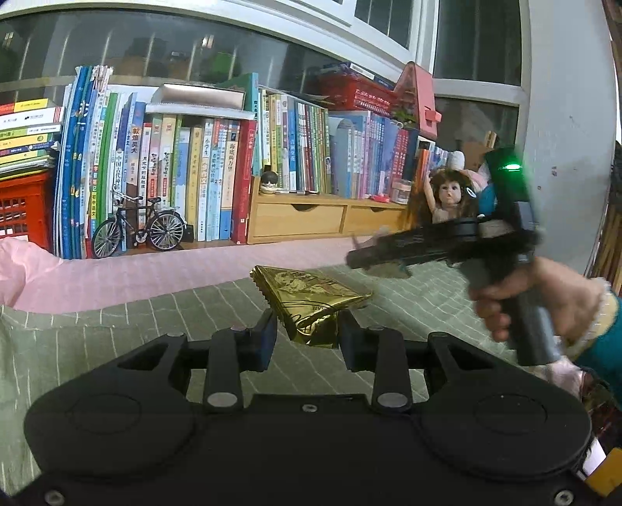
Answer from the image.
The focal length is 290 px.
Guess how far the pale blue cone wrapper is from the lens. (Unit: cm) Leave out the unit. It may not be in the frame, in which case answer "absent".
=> absent
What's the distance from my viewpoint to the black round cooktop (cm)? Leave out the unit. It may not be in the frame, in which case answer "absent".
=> absent
Which is closer to the camera if you compare the spot at column 141, row 59 and the gold foil wrapper? It may not be in the frame, in which case answer "absent".
=> gold foil wrapper
How far would I have to move to get from the spot at column 68, row 167 to the model bicycle at column 139, row 229 in a straight line (cm)? Leave out the unit. It may not be in the frame, in which case answer "absent".
=> 16.5
Locate the doll and estimate the distance from the camera (cm). It may not be in the frame, in which case answer "absent".
=> column 447, row 198, 72.5 centimeters
